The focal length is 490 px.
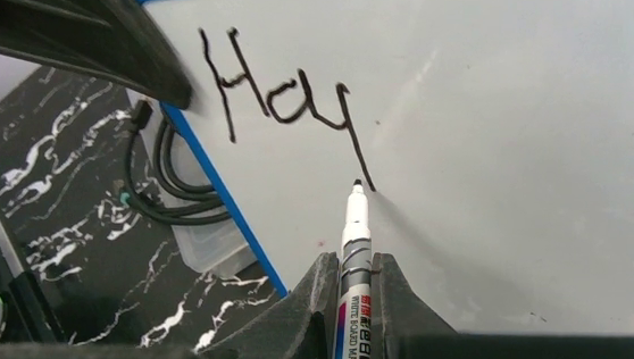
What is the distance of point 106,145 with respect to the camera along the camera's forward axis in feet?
1.614

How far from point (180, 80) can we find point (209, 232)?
0.561 ft

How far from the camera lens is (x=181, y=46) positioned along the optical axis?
0.604 feet

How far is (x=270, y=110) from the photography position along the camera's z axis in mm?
190

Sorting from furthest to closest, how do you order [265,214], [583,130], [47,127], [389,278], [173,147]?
[47,127] → [173,147] → [265,214] → [583,130] → [389,278]

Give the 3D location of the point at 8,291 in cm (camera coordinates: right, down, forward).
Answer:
(-25.9, 9.6, 44.6)

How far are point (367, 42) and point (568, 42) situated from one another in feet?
0.197

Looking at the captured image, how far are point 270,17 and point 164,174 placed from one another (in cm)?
24.0

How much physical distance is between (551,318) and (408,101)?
127mm

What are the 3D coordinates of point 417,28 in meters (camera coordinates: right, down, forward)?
(0.031, -0.045, 0.149)

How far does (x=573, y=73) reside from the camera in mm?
138

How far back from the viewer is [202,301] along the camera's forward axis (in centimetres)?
37.1

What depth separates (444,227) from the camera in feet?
0.657

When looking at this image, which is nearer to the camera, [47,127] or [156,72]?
[156,72]

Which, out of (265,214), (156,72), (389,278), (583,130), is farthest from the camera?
(265,214)

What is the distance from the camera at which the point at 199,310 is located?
1.211 ft

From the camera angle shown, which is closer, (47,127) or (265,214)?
(265,214)

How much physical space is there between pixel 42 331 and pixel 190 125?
11.73 inches

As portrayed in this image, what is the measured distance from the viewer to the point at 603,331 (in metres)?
0.207

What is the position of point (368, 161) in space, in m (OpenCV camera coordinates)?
(0.020, -0.007, 0.191)

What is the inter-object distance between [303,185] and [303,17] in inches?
2.94

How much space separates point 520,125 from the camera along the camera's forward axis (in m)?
0.156

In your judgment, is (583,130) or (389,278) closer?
(389,278)
